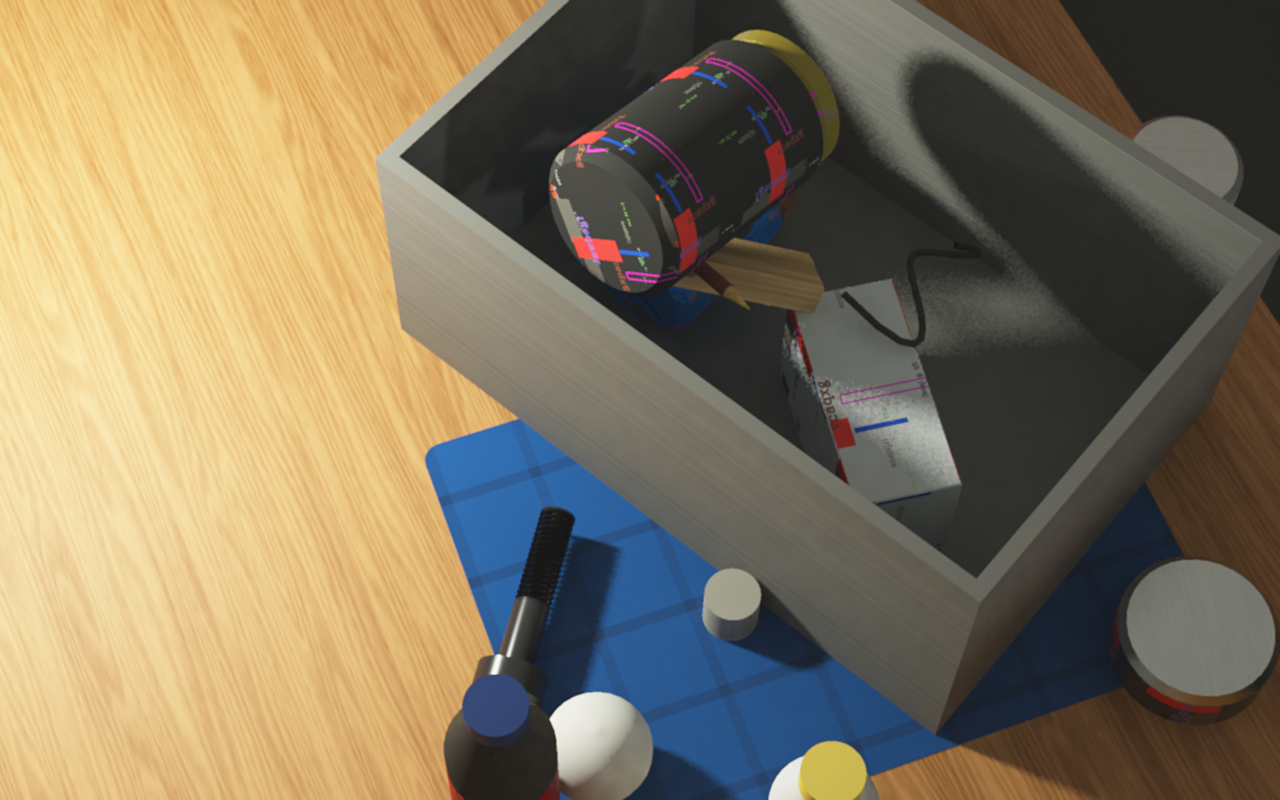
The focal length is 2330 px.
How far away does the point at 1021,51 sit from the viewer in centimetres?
143.4

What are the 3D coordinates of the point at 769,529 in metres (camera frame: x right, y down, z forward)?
(0.065, 0.065, 1.174)

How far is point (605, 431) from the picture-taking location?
1.231 metres

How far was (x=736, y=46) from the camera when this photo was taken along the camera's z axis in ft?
3.890

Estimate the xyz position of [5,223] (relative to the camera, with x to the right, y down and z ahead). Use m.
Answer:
(-0.372, -0.103, 1.364)

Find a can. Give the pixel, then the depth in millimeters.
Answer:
(1194, 640), 1206 millimeters

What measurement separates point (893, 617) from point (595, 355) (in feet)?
0.647

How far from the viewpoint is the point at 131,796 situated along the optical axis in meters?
1.195

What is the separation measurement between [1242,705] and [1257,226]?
0.248m

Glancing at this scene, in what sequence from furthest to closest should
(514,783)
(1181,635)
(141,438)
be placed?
1. (141,438)
2. (1181,635)
3. (514,783)

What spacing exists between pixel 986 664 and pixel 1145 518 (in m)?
0.138

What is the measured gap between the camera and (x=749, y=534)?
119.6 centimetres

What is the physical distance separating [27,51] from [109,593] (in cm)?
37.3

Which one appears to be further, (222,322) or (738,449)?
(222,322)

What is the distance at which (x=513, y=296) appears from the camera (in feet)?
3.896

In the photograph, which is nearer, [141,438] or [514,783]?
[514,783]

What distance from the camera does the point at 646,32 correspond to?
1339mm

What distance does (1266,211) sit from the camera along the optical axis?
6.279 ft
